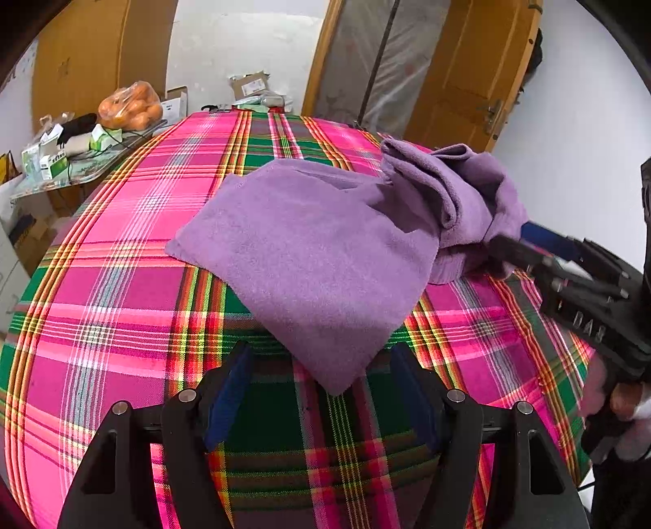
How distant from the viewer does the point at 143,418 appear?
5.9 centimetres

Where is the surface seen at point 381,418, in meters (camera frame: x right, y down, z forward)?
(0.030, 0.072, 0.113)

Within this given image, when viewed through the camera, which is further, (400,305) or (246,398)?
(400,305)

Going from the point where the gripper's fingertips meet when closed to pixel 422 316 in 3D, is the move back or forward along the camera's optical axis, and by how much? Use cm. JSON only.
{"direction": "forward", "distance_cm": 3.5}

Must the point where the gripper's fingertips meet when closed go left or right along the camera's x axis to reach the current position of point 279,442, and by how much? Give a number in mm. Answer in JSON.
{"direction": "left", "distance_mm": 20}

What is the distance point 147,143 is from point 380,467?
461 mm

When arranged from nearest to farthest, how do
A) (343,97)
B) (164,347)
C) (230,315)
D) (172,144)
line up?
(164,347) → (230,315) → (172,144) → (343,97)

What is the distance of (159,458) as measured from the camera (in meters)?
0.074

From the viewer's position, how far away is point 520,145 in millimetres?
824

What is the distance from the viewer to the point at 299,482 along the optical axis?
85mm

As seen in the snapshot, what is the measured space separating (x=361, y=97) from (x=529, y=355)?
193.3 centimetres

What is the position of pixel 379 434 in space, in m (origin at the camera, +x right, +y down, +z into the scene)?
(0.028, 0.078, 0.107)

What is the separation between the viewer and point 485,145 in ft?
2.667

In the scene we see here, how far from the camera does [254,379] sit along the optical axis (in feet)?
0.376

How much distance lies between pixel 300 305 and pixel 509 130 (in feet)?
4.829

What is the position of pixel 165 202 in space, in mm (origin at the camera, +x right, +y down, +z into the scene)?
(-145, -71, 189)

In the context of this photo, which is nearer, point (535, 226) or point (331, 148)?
point (535, 226)

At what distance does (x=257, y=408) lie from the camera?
0.105m

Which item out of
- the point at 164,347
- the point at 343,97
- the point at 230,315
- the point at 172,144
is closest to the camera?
the point at 164,347

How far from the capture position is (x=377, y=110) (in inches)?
61.33

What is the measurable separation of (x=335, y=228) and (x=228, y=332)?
0.312 ft

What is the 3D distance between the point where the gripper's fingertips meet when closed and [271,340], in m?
0.028

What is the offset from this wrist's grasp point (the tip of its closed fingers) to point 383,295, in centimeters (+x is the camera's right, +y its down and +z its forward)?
(3.5, -2.6, 1.4)

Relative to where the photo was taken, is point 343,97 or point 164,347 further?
point 343,97

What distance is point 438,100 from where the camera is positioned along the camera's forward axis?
1.169 metres

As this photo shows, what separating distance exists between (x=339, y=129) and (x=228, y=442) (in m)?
0.556

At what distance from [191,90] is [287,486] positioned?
6.009ft
